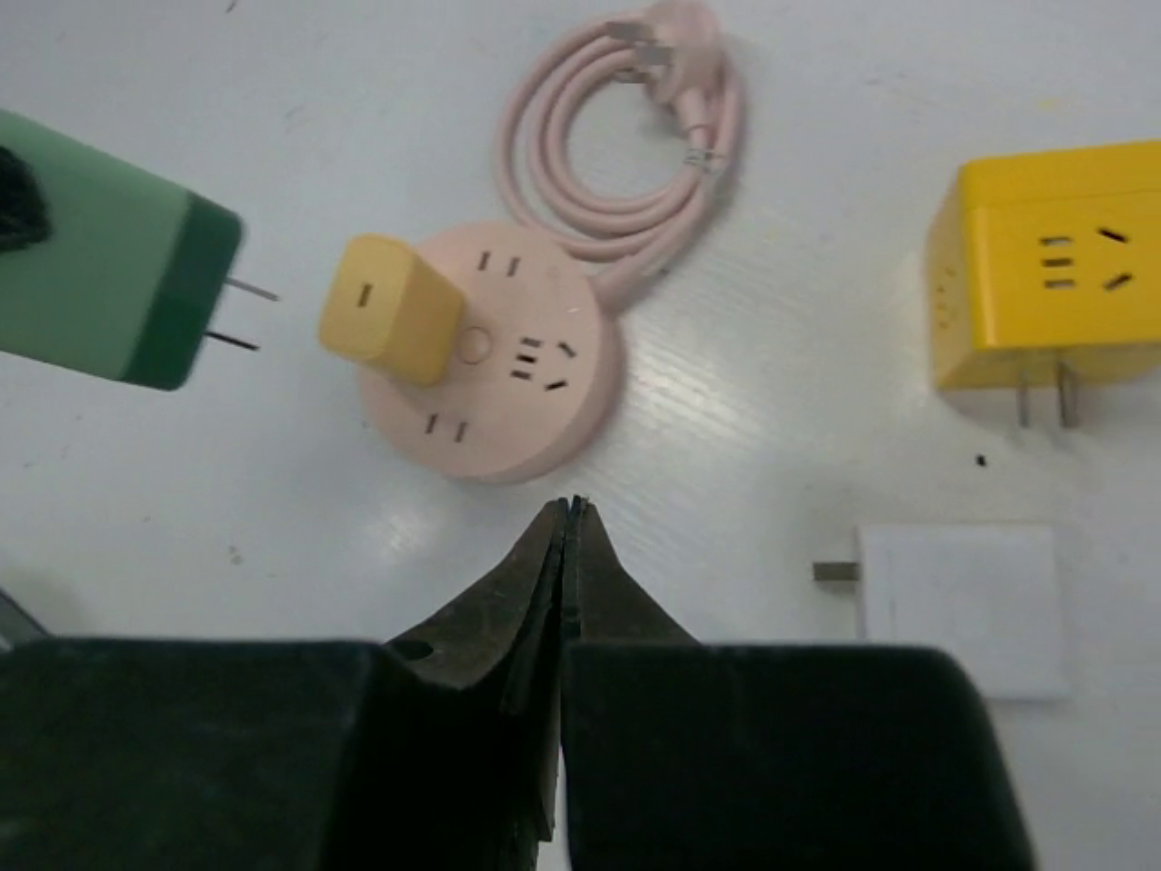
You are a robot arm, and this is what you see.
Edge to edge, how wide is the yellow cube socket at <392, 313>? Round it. 5 centimeters.
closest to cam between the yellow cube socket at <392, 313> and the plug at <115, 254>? The plug.
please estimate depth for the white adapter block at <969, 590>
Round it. 21 centimeters.
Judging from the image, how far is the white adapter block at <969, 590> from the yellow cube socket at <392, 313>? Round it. 20 centimeters.
